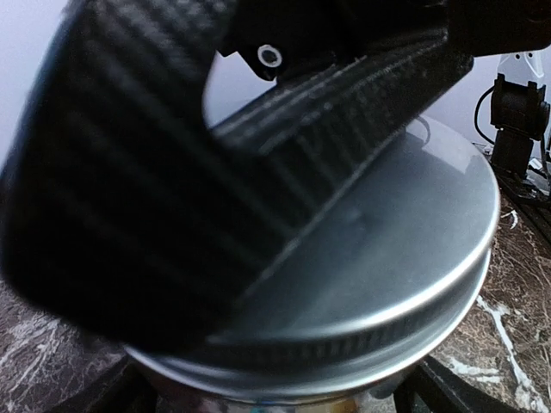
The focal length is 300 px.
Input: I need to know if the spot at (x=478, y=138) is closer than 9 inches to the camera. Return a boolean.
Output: false
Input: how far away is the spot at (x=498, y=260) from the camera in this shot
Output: 18.5 centimetres
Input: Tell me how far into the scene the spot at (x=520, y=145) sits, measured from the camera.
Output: 29.8 centimetres
